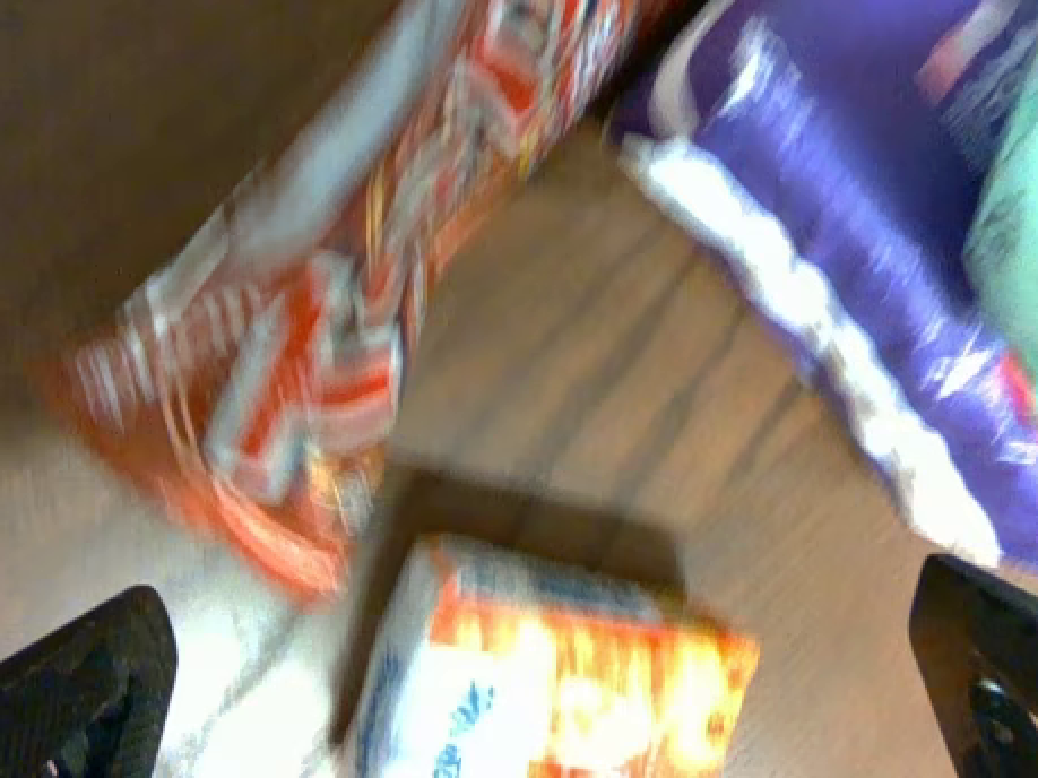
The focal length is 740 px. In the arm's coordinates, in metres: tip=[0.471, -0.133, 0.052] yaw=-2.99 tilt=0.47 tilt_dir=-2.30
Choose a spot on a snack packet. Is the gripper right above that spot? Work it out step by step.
Snack packet: at (552, 675)
Spot straight below the gripper: (420, 506)
Error right in the picture ≈ 0.018 m
Error up in the picture ≈ -0.027 m
Picture right, in the arm's axes = (cos(yaw), sin(yaw)) = (cos(-2.99), sin(-2.99)) = (-0.989, -0.151)
Picture up, in the arm's axes = (-sin(yaw), cos(yaw)) = (0.151, -0.989)
Move = error right · picture right + error up · picture up = 0.018 · (-0.989, -0.151) + (-0.027) · (0.151, -0.989) = (-0.022, 0.024) m
New position = tip + move = (0.471, -0.133) + (-0.022, 0.024) = (0.449, -0.109) m
Distance to move = √((-0.022)² + 0.024²) = 0.033 m
Lined up (within 0.02 m)? 0.033 ≥ 0.02, so no
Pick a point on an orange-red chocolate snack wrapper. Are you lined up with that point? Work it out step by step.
Orange-red chocolate snack wrapper: at (229, 392)
Spot straight below the gripper: (420, 506)
Error right in the picture ≈ -0.034 m
Error up in the picture ≈ 0.030 m
Picture right, in the arm's axes = (cos(yaw), sin(yaw)) = (cos(-2.99), sin(-2.99)) = (-0.989, -0.151)
Picture up, in the arm's axes = (-sin(yaw), cos(yaw)) = (0.151, -0.989)
Move = error right · picture right + error up · picture up = -0.034 · (-0.989, -0.151) + 0.030 · (0.151, -0.989) = (0.038, -0.025) m
New position = tip + move = (0.471, -0.133) + (0.038, -0.025) = (0.509, -0.158) m
Distance to move = √(0.038² + (-0.025)²) = 0.045 m
Lined up (within 0.02 m)? 0.045 ≥ 0.02, so no
